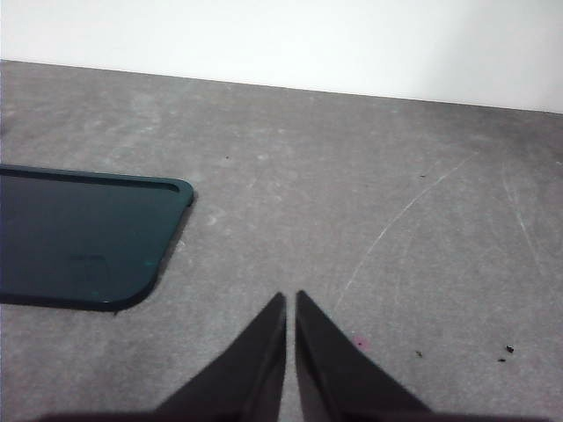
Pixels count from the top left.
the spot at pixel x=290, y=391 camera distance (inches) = 8.7
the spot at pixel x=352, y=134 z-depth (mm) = 542
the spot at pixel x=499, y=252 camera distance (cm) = 34.6
